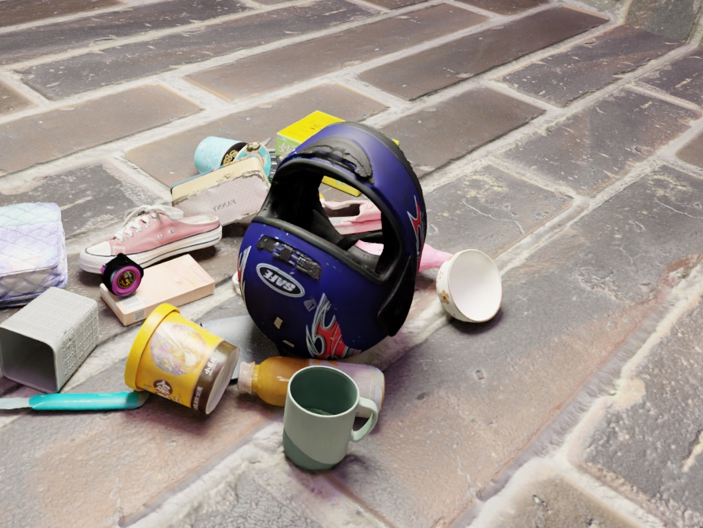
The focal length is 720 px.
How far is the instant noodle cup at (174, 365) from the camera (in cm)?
93.3
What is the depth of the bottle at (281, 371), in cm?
94.4
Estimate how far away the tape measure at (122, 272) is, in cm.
106.4
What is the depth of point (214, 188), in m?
1.210
